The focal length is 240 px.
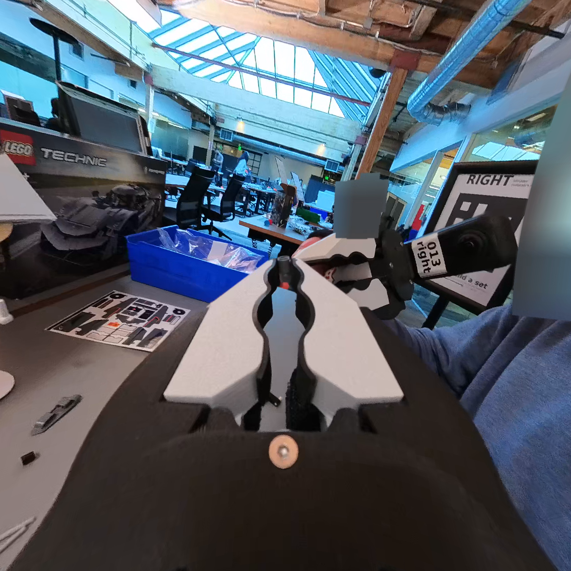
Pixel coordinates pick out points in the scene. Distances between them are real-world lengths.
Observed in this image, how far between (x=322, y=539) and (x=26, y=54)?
307.16 inches

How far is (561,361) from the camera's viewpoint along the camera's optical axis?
241mm

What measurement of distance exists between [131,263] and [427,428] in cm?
61.0

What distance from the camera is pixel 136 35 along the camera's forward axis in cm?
489.4

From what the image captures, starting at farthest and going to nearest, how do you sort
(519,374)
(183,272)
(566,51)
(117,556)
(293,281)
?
(566,51) → (183,272) → (519,374) → (293,281) → (117,556)

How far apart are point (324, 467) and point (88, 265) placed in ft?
2.07

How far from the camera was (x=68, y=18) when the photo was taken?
14.510ft

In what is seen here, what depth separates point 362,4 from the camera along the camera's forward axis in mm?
3093

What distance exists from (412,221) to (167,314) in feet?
17.40

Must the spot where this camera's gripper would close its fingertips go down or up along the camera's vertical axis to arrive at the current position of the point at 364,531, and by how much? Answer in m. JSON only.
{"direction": "down", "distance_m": 0.056}

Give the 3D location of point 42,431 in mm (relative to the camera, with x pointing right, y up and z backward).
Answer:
(-244, -146, -240)

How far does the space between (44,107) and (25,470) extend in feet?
23.33

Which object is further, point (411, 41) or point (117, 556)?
point (411, 41)

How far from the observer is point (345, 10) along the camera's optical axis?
10.367ft

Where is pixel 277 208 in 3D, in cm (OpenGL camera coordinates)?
(-6.4, 64.4, -201.5)

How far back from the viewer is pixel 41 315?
38.0 centimetres

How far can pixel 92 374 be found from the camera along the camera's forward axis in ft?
1.02

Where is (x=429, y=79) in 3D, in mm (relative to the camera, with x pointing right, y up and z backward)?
(1788, 2555, -2967)

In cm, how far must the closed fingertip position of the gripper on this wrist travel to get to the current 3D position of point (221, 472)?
11.8

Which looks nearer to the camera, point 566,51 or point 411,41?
point 566,51

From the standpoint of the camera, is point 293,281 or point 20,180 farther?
point 20,180

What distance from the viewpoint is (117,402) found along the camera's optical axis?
0.06 metres

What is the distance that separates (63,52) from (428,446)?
310.95 inches

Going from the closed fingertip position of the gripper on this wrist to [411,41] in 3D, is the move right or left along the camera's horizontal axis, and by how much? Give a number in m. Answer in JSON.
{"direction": "right", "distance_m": 1.653}

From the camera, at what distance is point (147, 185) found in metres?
0.61

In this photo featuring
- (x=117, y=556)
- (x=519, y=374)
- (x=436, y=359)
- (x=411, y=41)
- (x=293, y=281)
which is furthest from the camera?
(x=411, y=41)

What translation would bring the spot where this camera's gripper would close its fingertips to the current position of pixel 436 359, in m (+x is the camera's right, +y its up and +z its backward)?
(0.245, -0.137, -0.238)
